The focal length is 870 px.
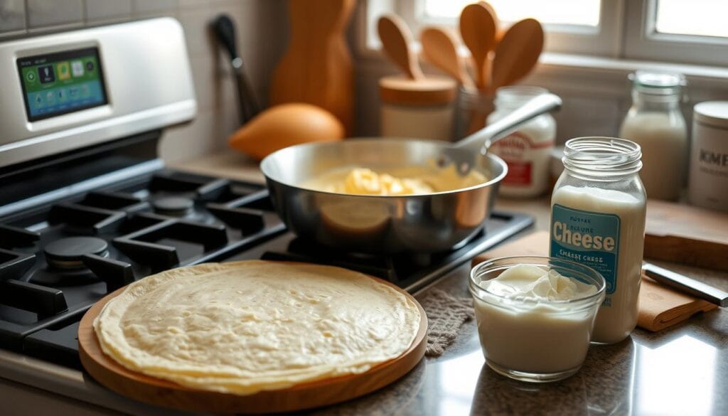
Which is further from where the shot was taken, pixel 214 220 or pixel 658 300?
pixel 214 220

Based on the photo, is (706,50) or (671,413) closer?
(671,413)

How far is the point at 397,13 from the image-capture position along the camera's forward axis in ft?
5.90

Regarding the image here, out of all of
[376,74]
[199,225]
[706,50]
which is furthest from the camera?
[376,74]

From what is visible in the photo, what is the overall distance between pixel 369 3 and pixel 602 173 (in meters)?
0.94

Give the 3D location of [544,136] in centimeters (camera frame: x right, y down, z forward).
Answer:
(30, -12, 144)

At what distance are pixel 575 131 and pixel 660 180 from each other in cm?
23

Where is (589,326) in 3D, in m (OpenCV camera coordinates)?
(0.22, 0.11, 0.83)

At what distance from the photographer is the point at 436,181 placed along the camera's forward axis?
128 cm

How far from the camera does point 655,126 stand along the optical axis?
4.39 ft

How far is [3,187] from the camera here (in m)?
1.22

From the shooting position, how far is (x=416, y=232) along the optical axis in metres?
1.07

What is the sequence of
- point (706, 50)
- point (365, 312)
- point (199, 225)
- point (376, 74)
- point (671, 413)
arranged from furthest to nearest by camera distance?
point (376, 74)
point (706, 50)
point (199, 225)
point (365, 312)
point (671, 413)

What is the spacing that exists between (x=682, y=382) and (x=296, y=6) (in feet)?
3.61

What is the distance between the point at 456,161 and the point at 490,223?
0.11 metres

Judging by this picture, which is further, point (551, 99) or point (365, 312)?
point (551, 99)

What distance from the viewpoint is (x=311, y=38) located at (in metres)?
1.68

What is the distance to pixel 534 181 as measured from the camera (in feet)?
4.76

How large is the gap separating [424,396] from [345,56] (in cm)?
102

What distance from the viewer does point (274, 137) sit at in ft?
5.08

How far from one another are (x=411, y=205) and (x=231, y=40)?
74 cm

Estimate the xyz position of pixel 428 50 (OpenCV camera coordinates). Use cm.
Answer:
(12, -28, 156)

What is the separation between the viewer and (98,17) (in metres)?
1.36
